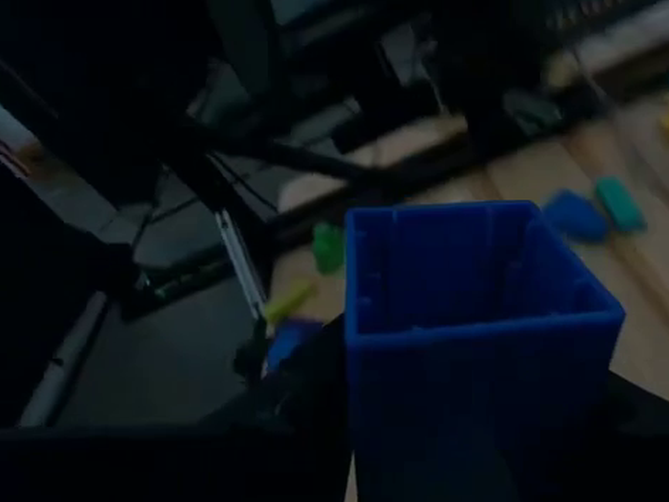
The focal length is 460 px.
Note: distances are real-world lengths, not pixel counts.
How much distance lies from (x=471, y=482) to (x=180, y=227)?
3080 millimetres

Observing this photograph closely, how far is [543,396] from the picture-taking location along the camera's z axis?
63 millimetres

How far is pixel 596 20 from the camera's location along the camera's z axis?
66.6cm

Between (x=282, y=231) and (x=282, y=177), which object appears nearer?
(x=282, y=231)

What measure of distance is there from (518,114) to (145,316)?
2.115 feet

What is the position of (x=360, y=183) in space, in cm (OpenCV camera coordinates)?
(3.6, -9.0, 61.9)

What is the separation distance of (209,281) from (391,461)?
706 millimetres

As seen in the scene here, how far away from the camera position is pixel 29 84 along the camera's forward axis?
295.2 cm

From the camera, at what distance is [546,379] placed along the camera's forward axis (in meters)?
0.061

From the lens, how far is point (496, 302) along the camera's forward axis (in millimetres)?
85

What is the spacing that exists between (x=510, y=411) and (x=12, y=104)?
3659mm

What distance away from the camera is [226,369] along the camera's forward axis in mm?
597

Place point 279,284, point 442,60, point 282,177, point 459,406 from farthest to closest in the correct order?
point 282,177 > point 279,284 > point 442,60 > point 459,406

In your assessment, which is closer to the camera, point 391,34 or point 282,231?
point 282,231

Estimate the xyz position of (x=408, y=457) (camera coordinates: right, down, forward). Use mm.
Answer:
(11, 30, 67)

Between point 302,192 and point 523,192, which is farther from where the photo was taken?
point 302,192

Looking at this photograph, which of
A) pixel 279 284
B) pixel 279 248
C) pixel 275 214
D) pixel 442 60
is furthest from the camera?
pixel 275 214

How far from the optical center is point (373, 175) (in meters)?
0.615

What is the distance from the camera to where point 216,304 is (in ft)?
2.307

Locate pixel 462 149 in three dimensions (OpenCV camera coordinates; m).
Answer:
(0.175, -0.138, 0.615)

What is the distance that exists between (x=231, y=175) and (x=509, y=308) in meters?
0.582

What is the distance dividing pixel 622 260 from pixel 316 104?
686 mm

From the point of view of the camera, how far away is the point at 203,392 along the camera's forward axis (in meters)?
0.590
